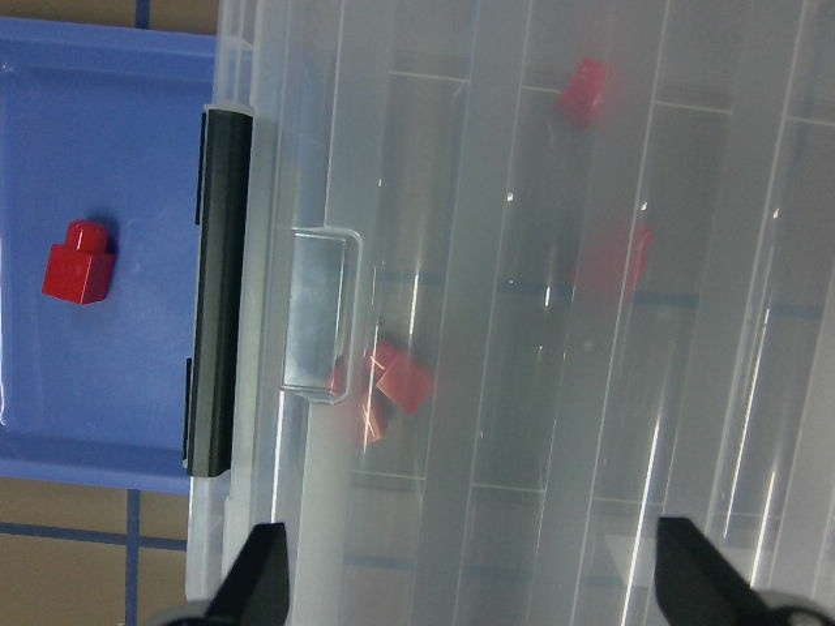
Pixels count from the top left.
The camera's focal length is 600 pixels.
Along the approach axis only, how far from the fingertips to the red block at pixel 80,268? 28.0 cm
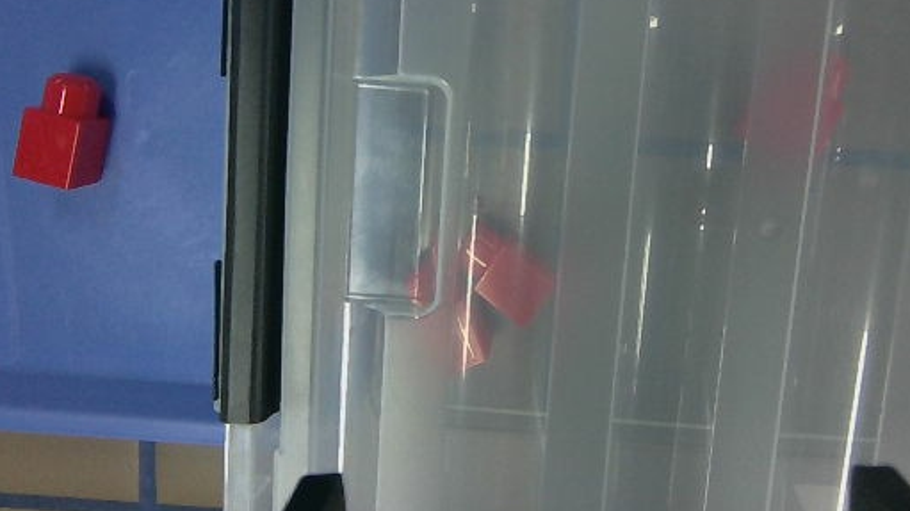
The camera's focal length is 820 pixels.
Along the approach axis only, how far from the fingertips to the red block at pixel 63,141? 27.6 cm
